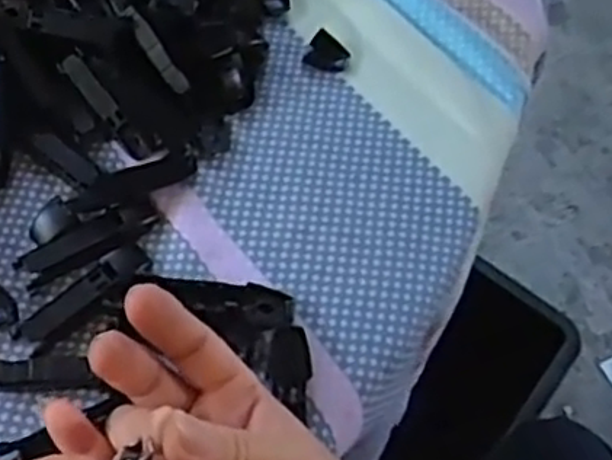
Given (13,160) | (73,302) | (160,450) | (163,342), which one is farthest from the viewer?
(13,160)

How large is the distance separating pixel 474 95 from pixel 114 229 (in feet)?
0.67

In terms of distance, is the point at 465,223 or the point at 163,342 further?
the point at 465,223

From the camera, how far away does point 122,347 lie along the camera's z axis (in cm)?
29.0

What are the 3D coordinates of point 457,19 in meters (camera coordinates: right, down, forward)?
(0.082, -0.116, 0.487)

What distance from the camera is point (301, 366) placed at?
0.38m

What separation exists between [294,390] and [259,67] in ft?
0.56

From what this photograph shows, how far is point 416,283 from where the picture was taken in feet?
1.36

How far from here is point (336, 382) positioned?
0.39 m

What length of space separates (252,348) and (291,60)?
0.16m

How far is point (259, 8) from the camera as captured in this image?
474 millimetres

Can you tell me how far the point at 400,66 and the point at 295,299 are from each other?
150 millimetres

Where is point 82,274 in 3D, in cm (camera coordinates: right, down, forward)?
(-10.2, 2.0, 39.2)

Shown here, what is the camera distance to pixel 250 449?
0.28 metres

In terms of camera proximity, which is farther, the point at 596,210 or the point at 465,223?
the point at 596,210

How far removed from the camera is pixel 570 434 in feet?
2.39

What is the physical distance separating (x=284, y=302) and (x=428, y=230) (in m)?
0.08

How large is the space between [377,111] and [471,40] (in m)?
0.07

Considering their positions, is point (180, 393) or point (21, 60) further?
point (21, 60)

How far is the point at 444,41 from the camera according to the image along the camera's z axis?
19.05 inches

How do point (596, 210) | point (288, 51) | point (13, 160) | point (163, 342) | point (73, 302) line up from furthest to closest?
point (596, 210) > point (288, 51) > point (13, 160) > point (73, 302) > point (163, 342)

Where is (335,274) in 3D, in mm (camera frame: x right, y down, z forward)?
(12, 20, 412)

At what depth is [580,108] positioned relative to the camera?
1539mm
